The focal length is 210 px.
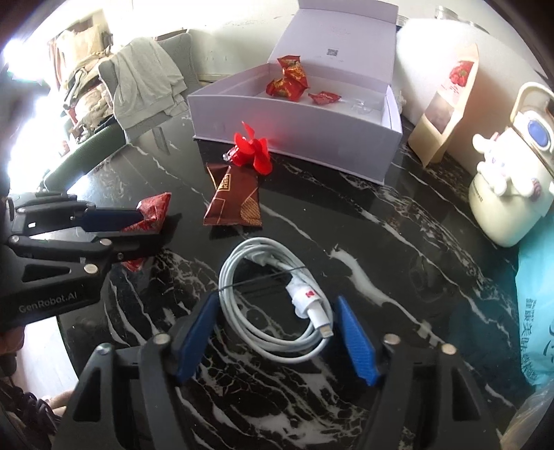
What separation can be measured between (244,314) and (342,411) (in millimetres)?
84

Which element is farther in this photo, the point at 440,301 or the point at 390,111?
the point at 390,111

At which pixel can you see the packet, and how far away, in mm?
(154, 213), 143 mm

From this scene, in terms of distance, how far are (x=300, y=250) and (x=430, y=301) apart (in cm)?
10.6

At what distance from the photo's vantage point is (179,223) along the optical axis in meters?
0.157

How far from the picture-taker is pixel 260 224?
0.505 ft

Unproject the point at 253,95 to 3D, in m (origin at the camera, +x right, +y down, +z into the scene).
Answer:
(-0.037, -0.242, 0.298)

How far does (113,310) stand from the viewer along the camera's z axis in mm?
115

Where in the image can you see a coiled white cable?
(274, 311)

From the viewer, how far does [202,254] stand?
14.2 centimetres

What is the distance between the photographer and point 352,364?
0.102m

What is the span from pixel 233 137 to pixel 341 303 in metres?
0.196

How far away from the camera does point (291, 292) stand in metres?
0.118

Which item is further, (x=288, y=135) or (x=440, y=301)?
(x=288, y=135)

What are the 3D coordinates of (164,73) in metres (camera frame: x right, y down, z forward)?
(-0.463, -0.694, 0.589)

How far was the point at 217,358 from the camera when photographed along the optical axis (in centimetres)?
10.5

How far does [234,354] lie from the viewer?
4.20 inches

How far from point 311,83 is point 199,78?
0.918 m

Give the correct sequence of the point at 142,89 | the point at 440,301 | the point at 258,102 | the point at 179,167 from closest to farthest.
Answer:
the point at 440,301 → the point at 258,102 → the point at 179,167 → the point at 142,89
